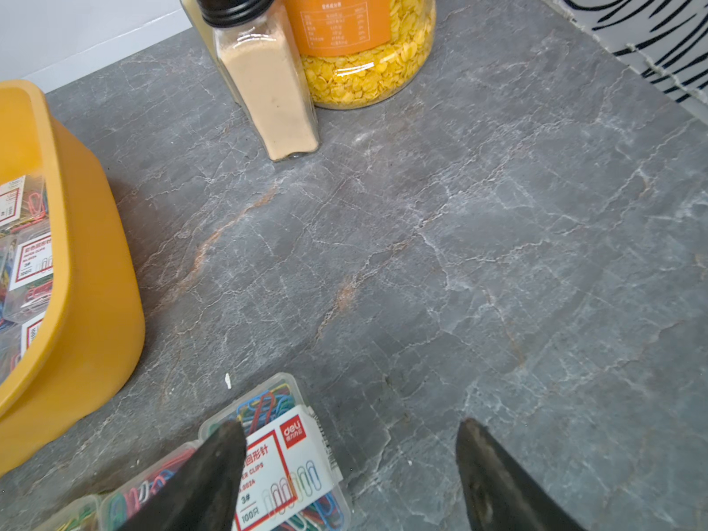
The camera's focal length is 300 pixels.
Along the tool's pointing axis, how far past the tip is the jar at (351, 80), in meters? roughly 0.191 meters
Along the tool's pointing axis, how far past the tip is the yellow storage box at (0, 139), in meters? roughly 0.184 meters
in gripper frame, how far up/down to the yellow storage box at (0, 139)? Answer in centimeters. up 6.6 centimeters
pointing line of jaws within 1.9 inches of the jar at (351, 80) nope
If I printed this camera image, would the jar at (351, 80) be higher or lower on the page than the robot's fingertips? higher
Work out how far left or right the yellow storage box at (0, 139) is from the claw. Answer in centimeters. left 27.5 centimeters
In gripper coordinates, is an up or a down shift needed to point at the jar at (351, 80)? up
